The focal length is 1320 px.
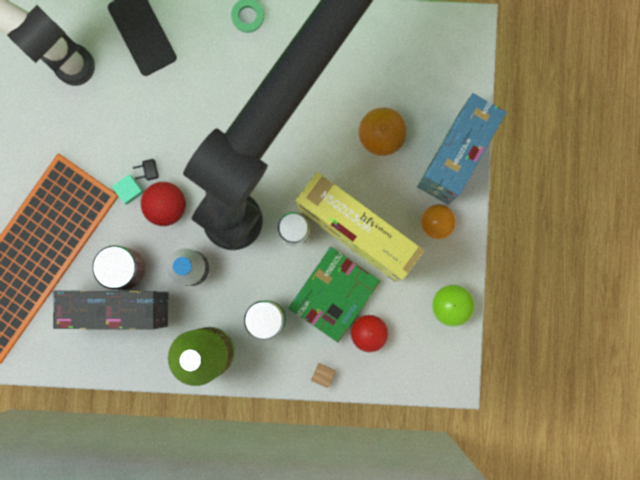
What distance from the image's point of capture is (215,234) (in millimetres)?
2137

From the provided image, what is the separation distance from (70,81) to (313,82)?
2.107 feet

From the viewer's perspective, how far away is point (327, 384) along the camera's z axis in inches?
89.03

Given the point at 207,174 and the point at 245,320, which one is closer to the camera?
the point at 207,174

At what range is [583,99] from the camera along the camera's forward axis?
303.6cm

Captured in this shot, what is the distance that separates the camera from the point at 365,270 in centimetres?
227.6

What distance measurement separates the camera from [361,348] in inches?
88.62

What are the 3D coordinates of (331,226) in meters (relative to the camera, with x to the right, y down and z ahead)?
(0.018, -0.021, 2.032)

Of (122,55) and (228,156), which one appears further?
(122,55)

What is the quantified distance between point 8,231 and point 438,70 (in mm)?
802

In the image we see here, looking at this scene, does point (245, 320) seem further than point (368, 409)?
No

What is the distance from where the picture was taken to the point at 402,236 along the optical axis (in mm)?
2030

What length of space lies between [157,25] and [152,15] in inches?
0.78

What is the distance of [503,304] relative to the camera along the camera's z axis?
301.7 centimetres

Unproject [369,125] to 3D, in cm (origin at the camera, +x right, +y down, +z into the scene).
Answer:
(8.4, -19.4, 224.1)

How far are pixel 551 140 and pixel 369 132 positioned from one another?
91.1cm

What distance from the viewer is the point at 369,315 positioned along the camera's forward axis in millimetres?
2259
